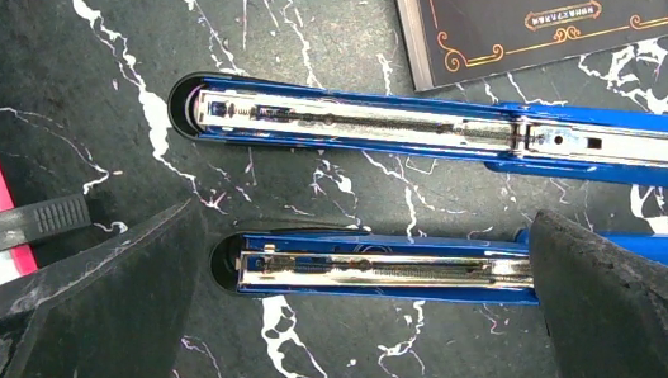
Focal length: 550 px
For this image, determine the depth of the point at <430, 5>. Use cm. As far as I can tell, the point at <430, 5> is 21.8 cm from the camera.
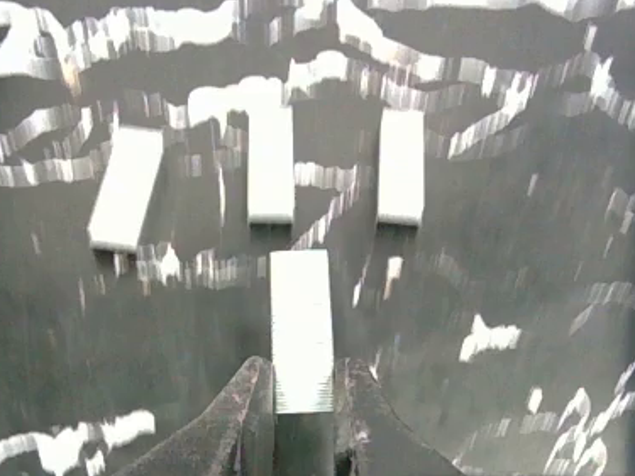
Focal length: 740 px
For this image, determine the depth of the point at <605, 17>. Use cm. As far as I can tell, the point at <605, 17> is 25.6 cm from the camera.
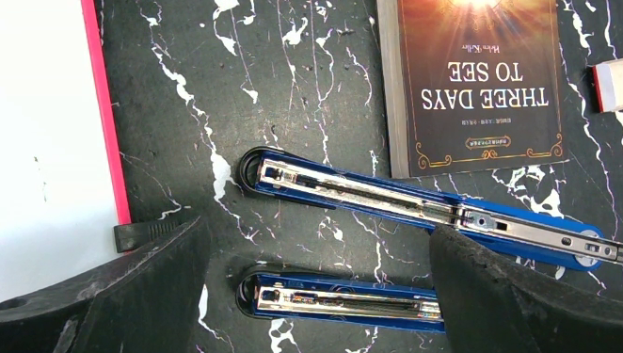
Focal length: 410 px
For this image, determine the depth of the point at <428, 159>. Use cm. As far as I can tell, the point at <428, 159> is 26.3 cm from the camera.
